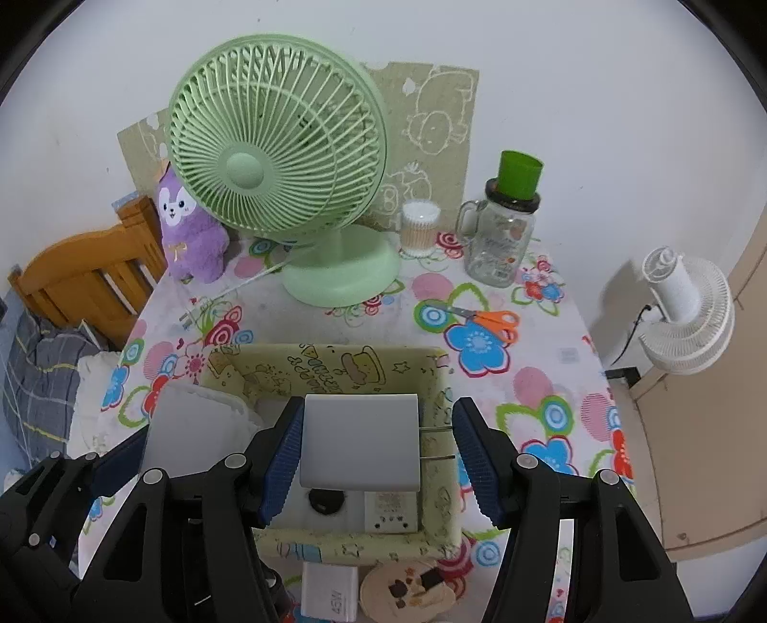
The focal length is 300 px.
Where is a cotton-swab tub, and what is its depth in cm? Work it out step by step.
Location: (421, 227)
Edges: (399, 226), (438, 229)
Apparent size = √((438 − 399)² + (229 − 226)²) = 39 px
Physical size ≈ 5.7 cm
Depth = focal length × physical size / apparent size = 300 × 5.7 / 39 = 43.8 cm
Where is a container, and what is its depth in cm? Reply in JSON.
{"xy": [191, 422], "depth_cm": 11.2}
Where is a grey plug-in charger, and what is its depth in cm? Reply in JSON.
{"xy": [360, 436], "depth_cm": 10.5}
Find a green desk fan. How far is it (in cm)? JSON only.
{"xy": [278, 173], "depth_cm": 19.7}
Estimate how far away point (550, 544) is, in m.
0.043
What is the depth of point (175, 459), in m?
0.103
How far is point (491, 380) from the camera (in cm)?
31.4
